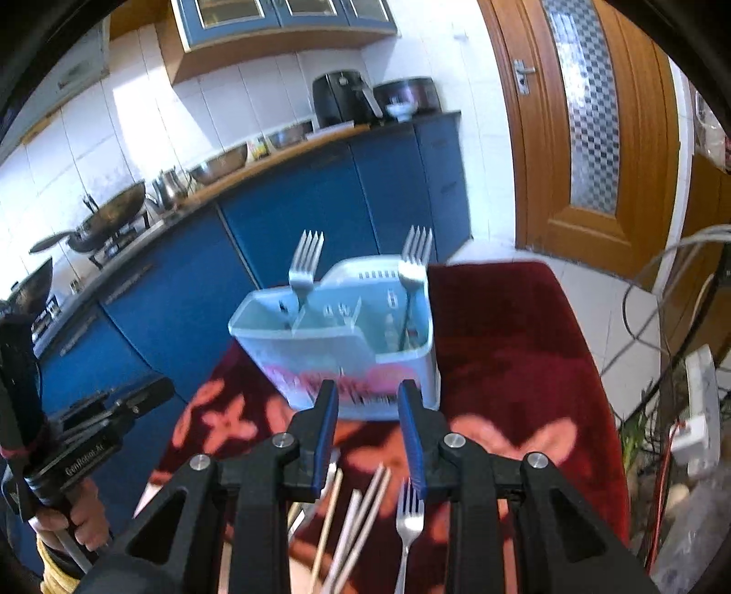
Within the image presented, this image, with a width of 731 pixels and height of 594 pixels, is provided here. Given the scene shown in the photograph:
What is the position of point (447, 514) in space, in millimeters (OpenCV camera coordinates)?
(71, 172, 194)

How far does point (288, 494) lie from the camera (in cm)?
6.3

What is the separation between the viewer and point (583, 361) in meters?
0.266

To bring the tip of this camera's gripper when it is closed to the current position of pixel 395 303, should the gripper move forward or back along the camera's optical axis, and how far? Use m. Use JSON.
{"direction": "forward", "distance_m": 0.134}

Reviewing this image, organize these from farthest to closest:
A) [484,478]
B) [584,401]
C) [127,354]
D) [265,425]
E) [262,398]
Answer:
[127,354], [262,398], [265,425], [584,401], [484,478]

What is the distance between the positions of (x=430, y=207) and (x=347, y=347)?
1167 mm

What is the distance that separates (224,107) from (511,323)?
1.303 metres

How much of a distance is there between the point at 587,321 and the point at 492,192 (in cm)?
85.2

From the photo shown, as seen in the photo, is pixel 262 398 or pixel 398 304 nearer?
pixel 398 304

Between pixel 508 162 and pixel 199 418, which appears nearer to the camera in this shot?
pixel 199 418

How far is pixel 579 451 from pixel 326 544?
0.843 feet

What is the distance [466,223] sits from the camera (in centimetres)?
152.1

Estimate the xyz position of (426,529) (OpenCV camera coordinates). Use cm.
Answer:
(5.2, 18.3, 18.8)

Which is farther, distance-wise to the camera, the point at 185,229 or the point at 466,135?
the point at 466,135

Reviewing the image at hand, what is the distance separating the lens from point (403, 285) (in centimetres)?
24.6

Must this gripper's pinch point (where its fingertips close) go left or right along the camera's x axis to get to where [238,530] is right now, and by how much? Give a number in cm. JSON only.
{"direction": "left", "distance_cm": 2.9}

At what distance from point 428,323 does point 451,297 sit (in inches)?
7.67

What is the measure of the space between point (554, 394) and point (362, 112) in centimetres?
119.2

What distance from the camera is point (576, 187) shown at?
95.3 centimetres

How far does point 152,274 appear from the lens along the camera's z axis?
51.5cm

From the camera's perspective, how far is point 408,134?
3.141 feet

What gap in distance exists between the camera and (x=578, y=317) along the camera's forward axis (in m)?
0.962

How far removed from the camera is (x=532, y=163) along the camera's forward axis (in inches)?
41.09

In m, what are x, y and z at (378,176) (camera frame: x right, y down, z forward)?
(0.045, -0.513, 0.929)

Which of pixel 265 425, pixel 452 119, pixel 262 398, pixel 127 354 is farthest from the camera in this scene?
pixel 452 119

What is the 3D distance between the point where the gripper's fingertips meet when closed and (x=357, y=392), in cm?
14.7

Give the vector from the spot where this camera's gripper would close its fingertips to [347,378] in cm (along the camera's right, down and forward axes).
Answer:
(-1.8, 1.9, 12.4)
